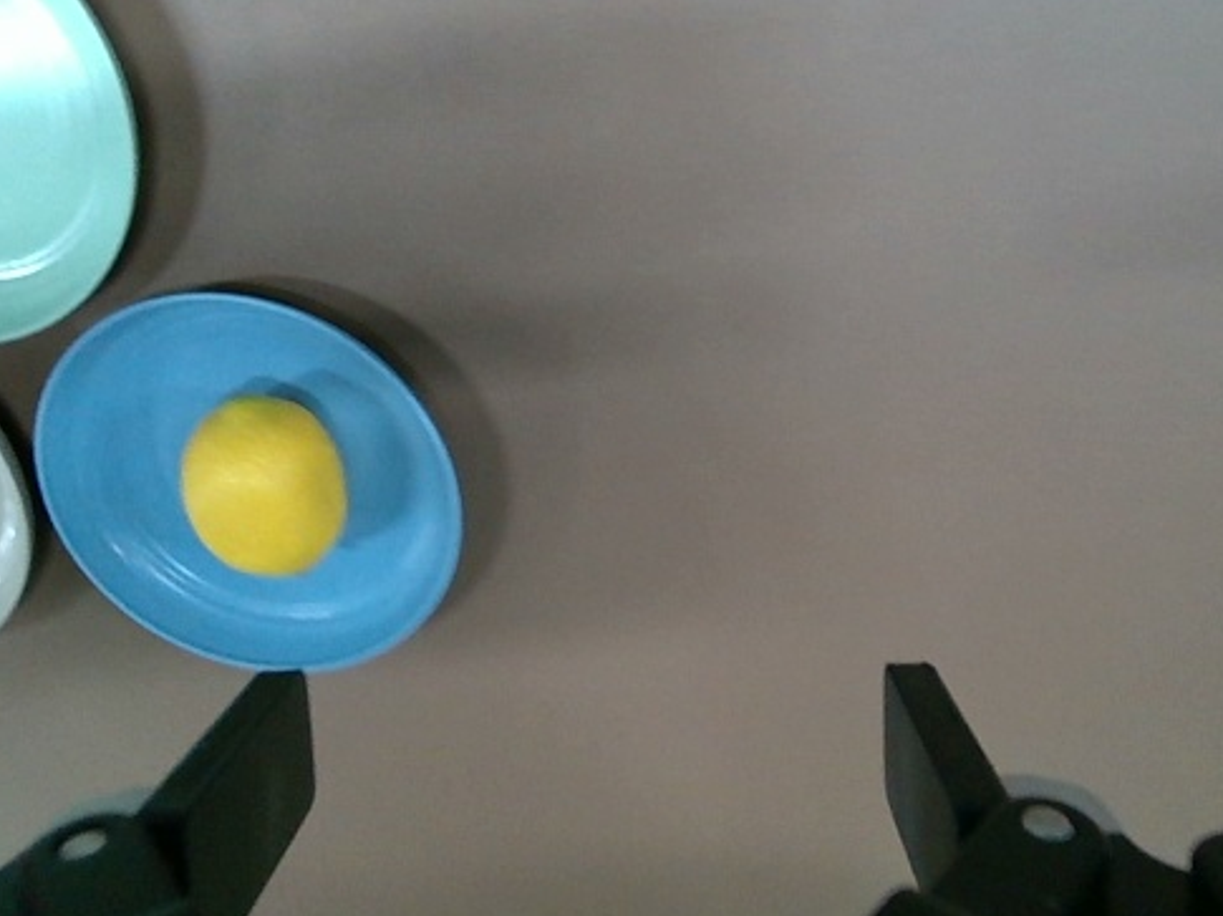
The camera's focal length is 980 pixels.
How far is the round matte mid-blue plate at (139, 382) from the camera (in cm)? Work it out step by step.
True size ≈ 19.5 cm
Opposite edges: (41, 481), (457, 481)
Apparent size = 457 − 41 = 416 px
Distance from the camera = focal length × true size ÷ apparent size = 980 × 19.5 ÷ 416 = 45.9 cm
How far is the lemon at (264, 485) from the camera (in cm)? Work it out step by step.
True size ≈ 7.6 cm
Opposite edges: (264, 397), (264, 574)
Apparent size = 574 − 397 = 177 px
Distance from the camera = focal length × true size ÷ apparent size = 980 × 7.6 ÷ 177 = 42.1 cm
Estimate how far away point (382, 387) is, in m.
0.427
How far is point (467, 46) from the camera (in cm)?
38.2
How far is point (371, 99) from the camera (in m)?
0.393
